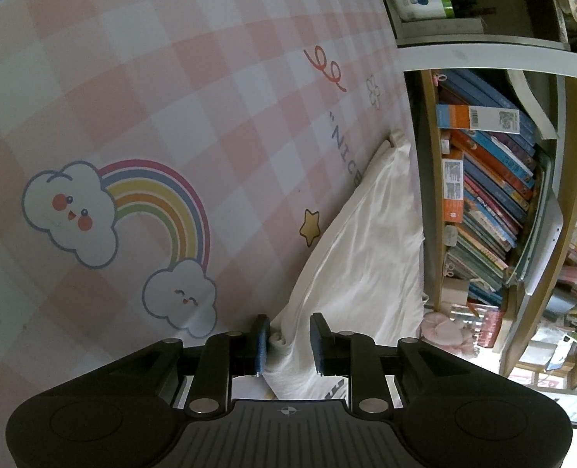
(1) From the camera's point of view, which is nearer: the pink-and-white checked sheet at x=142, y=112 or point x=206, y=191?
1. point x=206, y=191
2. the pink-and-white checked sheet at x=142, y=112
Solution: 2.
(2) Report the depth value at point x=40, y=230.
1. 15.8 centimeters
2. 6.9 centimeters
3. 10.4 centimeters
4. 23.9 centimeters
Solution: 2.
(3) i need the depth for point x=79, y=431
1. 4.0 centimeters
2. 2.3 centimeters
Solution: 1.
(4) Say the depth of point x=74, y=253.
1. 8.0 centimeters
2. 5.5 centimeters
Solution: 1.
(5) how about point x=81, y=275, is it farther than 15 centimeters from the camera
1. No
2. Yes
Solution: 1.
